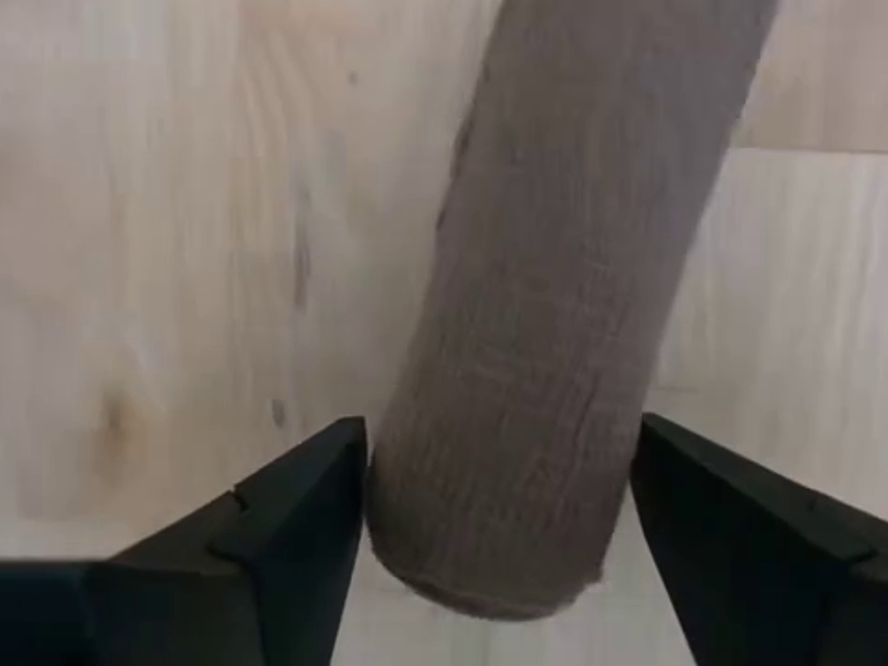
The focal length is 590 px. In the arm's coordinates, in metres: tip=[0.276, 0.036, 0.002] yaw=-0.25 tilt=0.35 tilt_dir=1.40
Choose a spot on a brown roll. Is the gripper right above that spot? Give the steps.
Brown roll: pixel (616, 74)
Spot straight below the gripper: (496, 434)
Error right in the image ≈ 0.015 m
Error up in the image ≈ 0.057 m
Image right, in the arm's axes = (cos(yaw), sin(yaw)) = (cos(-0.25), sin(-0.25)) = (0.969, -0.247)
Image up, in the arm's axes = (-sin(yaw), cos(yaw)) = (0.247, 0.969)
Move = error right * image right + error up * image up = 0.015 * (0.969, -0.247) + 0.057 * (0.247, 0.969) = (0.029, 0.052) m
Target = tip + move = (0.276, 0.036) + (0.029, 0.052) = (0.305, 0.088) m
Distance to move = sqrt(0.029^2 + 0.052^2) = 0.060 m
Lined up (within 0.02 m)? 0.060 >= 0.02, so no
